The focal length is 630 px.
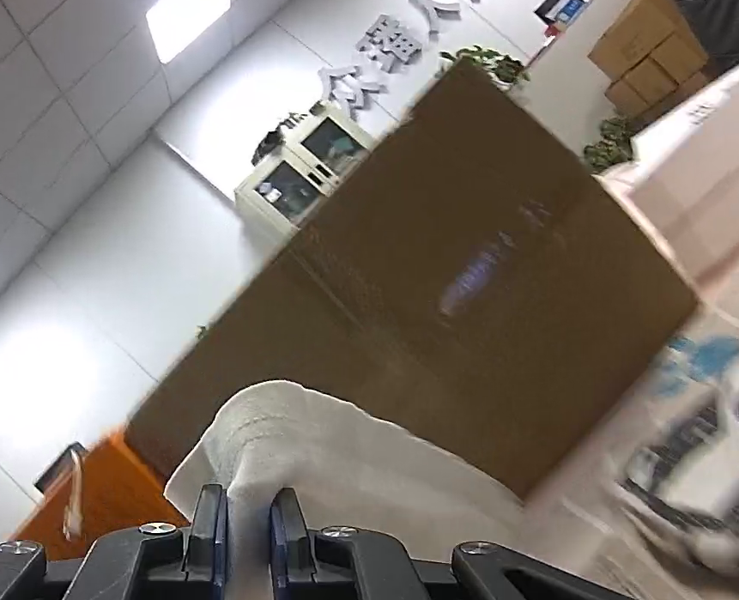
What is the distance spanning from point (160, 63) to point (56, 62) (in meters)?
0.900

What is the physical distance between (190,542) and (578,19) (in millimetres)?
3225

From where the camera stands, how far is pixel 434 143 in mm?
475

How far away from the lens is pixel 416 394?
0.492 m

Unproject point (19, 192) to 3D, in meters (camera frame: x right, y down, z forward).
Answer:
(-1.925, -0.636, 3.176)

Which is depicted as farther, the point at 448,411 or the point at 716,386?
the point at 448,411

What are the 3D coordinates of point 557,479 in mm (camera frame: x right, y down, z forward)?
(149, 134, 468)

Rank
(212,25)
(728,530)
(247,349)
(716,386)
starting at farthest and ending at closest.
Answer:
(212,25)
(247,349)
(716,386)
(728,530)

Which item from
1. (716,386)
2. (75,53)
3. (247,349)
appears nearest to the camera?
(716,386)

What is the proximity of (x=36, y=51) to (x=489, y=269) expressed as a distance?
8.775 ft

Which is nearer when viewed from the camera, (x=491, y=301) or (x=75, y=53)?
(x=491, y=301)

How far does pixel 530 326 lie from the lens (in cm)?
49.0

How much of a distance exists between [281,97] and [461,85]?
12.750 feet

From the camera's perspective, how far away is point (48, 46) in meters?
2.447

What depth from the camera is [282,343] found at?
486mm

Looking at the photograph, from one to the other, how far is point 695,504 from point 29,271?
14.118ft

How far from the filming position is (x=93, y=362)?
3818 millimetres

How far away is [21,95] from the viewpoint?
254.5 cm

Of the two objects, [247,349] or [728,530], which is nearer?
[728,530]

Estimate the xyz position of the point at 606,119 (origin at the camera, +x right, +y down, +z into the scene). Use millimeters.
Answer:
(1161, -861, 2860)

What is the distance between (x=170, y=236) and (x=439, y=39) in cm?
231.7

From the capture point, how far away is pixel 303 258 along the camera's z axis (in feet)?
1.564

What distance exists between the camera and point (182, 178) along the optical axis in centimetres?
403.7
